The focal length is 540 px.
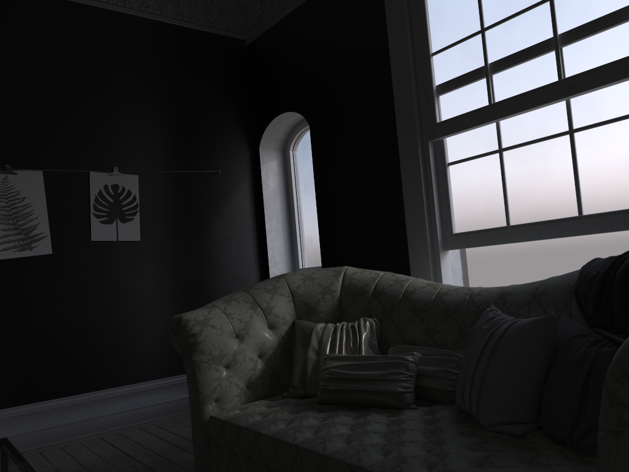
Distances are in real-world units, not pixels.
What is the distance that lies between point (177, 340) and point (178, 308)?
182 cm

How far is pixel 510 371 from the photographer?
6.69ft

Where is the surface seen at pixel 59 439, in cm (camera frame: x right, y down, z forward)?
(-192, 145, 411)

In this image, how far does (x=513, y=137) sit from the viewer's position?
10.4ft

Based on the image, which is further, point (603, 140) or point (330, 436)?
point (603, 140)

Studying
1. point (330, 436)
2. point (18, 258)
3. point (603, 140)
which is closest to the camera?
point (330, 436)

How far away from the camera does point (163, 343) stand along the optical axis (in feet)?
15.4

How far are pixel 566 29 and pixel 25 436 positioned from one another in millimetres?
4397

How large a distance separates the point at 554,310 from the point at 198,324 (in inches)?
70.9

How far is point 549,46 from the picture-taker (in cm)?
291

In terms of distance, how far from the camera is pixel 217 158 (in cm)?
520

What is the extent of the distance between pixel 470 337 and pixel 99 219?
3.18 m

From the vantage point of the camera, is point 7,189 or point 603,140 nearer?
point 603,140

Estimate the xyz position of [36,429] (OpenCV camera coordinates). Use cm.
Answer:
(-206, 135, 403)

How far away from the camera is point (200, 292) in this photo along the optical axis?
195 inches

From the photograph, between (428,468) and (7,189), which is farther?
(7,189)

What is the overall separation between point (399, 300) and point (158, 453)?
1948mm

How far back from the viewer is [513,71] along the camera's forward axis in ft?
10.1

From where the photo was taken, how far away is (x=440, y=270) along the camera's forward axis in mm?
3519

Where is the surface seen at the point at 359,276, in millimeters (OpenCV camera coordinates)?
(275, 183, 3320)

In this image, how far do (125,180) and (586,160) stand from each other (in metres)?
3.51

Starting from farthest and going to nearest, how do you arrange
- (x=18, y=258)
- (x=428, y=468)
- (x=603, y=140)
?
(x=18, y=258)
(x=603, y=140)
(x=428, y=468)

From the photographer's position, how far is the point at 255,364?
3.08 meters
